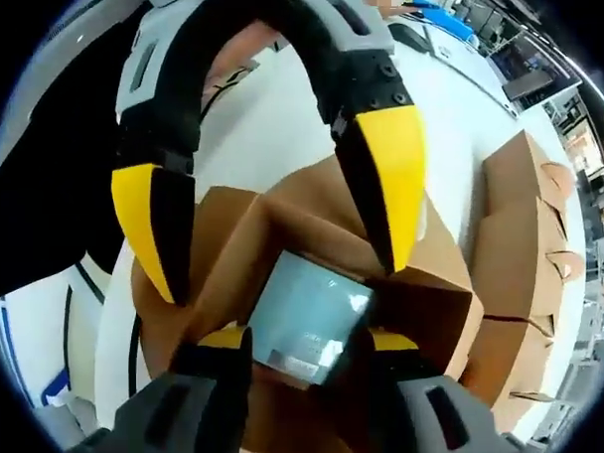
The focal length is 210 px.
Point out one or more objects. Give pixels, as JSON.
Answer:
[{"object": "open box", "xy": [422, 290]}]

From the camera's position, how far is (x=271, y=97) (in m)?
0.183

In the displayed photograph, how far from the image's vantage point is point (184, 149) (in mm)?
63

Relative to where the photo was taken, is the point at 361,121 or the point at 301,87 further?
the point at 301,87

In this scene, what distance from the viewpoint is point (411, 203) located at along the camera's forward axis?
0.172ft

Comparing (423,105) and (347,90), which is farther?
(423,105)

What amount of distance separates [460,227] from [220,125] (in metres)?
0.247

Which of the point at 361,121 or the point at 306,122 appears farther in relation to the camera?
the point at 306,122

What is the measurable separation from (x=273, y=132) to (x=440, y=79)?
11.74 inches

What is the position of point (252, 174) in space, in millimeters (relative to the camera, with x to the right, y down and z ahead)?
(-39, -41, 160)

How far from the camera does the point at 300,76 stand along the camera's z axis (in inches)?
7.63

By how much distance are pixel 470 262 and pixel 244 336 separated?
0.193 metres

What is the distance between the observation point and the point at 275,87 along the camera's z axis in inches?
7.38

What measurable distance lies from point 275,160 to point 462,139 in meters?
0.226

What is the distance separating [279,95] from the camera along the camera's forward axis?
184mm

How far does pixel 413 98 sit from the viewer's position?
19.6 cm

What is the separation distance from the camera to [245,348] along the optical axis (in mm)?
86

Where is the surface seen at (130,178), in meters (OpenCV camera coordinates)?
(-0.048, -0.014, 0.043)
